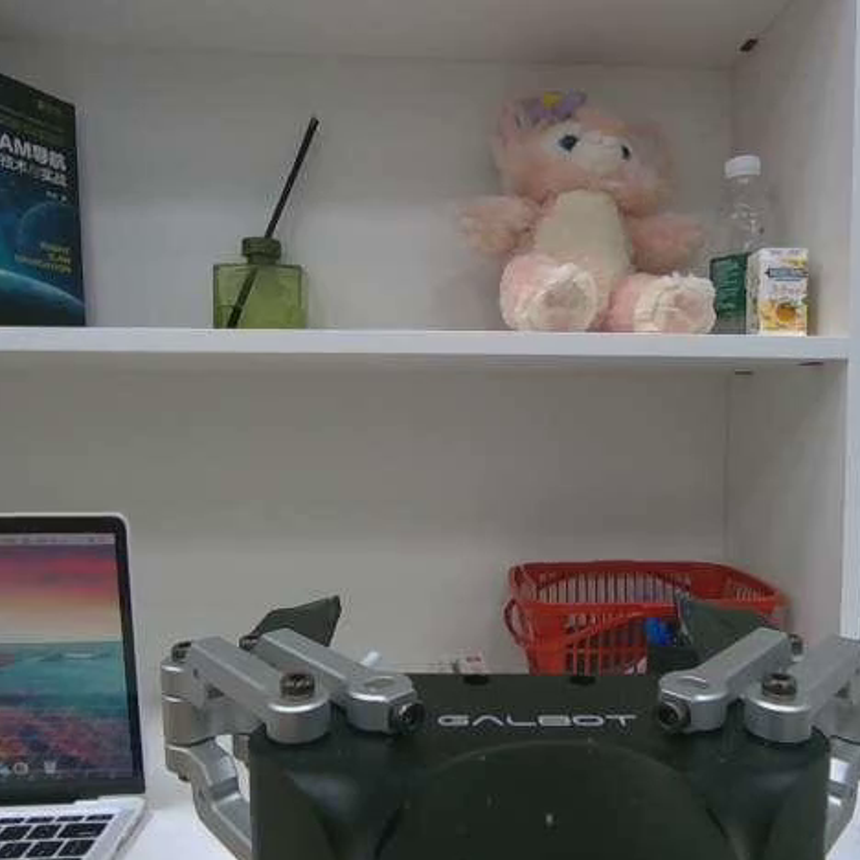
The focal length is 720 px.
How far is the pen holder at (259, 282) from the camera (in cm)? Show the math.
True size ≈ 9.0 cm
Edges: (214, 282), (302, 282)
Apparent size = 302 − 214 = 88 px
Distance = focal length × true size / apparent size = 720 × 9.0 / 88 = 73.6 cm
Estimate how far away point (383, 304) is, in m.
0.786
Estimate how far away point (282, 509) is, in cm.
78.8
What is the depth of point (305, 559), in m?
0.793
